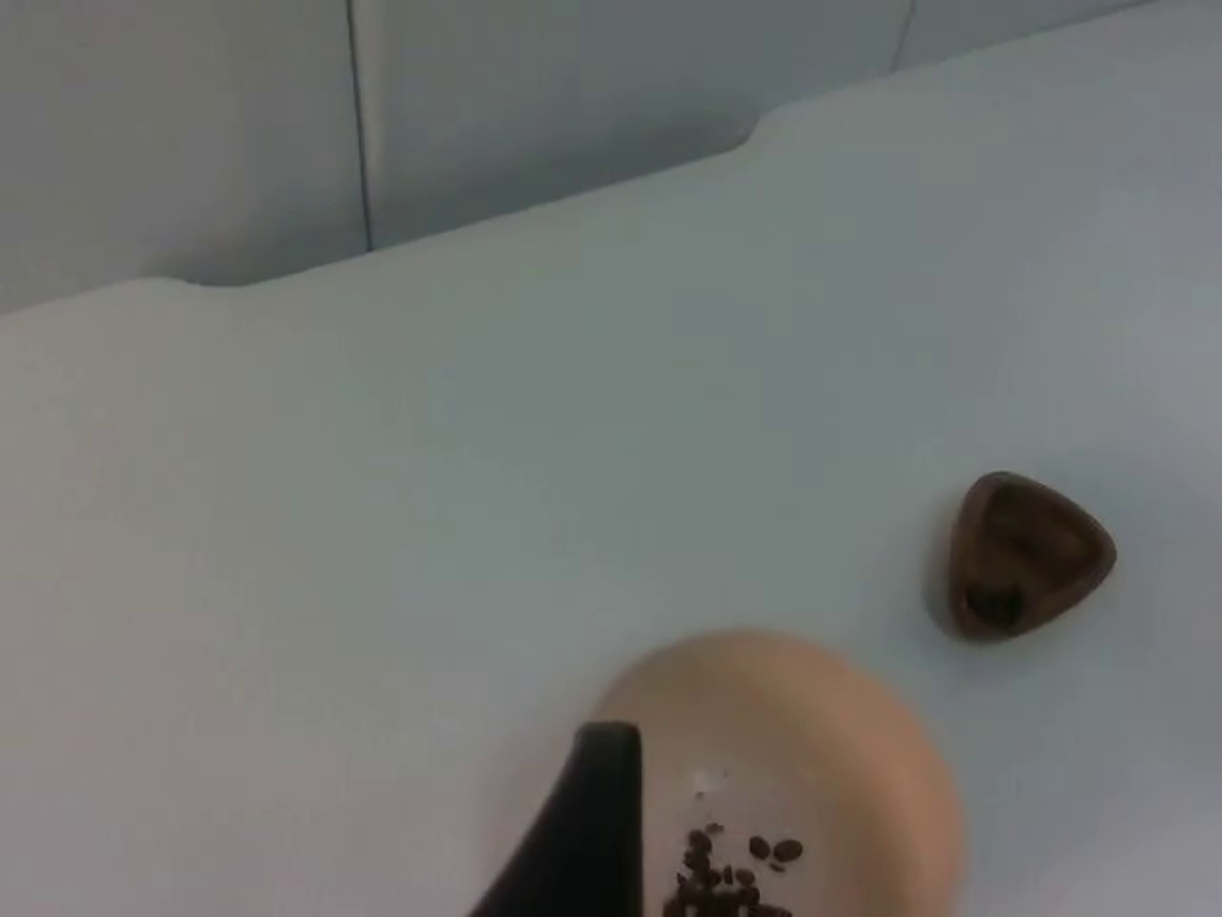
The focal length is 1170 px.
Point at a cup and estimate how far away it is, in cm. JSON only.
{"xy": [1022, 554], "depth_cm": 58.8}
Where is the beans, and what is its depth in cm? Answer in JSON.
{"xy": [726, 881], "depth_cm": 47.4}
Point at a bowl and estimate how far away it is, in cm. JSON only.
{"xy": [860, 747], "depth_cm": 47.5}
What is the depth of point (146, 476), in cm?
56.6
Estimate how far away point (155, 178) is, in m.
0.600
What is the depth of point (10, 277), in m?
0.600
